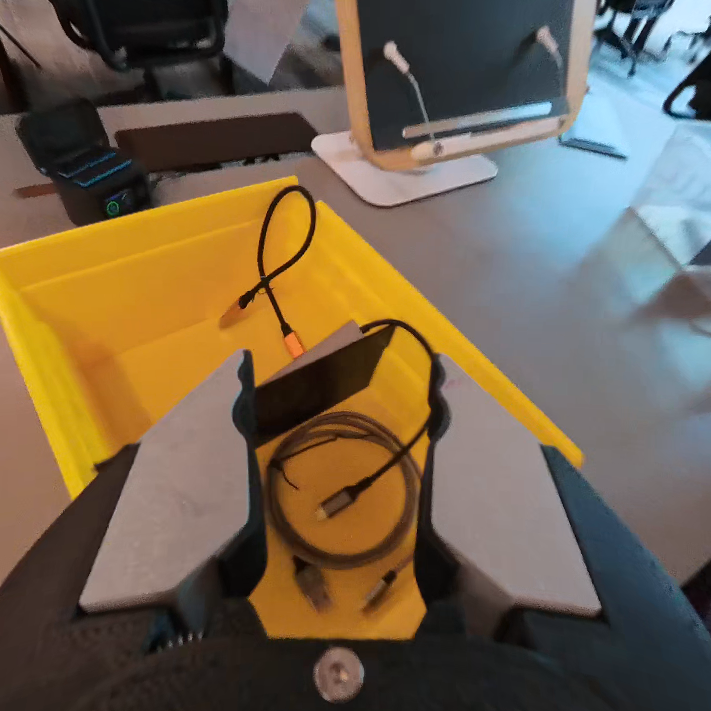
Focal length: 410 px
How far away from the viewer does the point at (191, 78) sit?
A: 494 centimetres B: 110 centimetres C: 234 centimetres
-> C
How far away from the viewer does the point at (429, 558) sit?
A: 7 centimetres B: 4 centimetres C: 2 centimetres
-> A
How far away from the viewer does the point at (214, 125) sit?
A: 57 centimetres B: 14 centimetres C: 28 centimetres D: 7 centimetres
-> A
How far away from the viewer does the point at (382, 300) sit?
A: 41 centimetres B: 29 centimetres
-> B
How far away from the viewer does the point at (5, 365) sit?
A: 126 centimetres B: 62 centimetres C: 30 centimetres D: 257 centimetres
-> C
